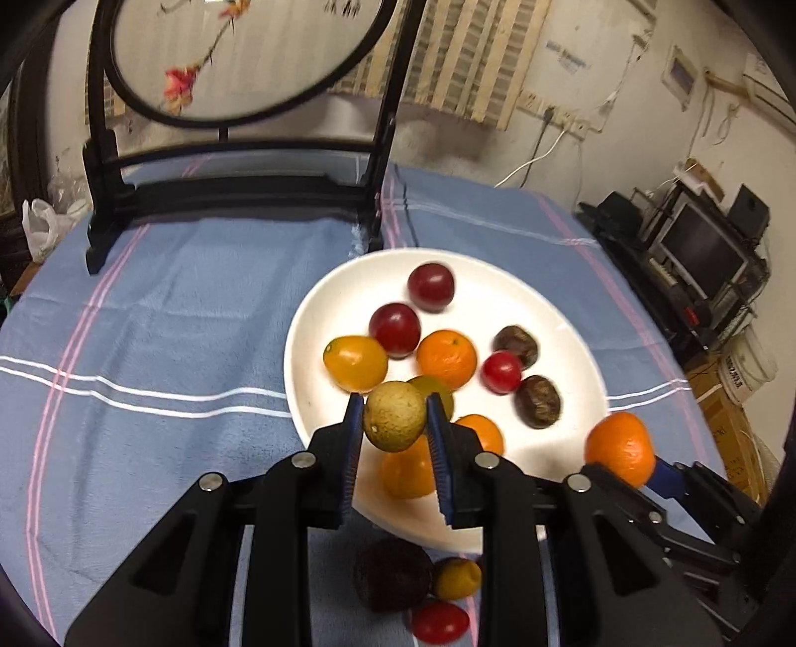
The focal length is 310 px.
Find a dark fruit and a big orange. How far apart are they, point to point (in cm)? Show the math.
Dark fruit: pixel (432, 286), depth ≈ 25.0 cm
Big orange: pixel (446, 353), depth ≈ 20.2 cm
Difference across the image ≈ 5.1 cm
Depth difference = 25.0 − 20.2 = 4.8 cm
Distance = √(difference across the image² + depth difference²) = √(5.1² + 4.8²) = 7.0 cm
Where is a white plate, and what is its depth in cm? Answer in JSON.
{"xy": [490, 299], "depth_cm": 29.1}
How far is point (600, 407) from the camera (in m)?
0.208
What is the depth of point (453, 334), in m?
0.211
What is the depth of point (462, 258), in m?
0.293
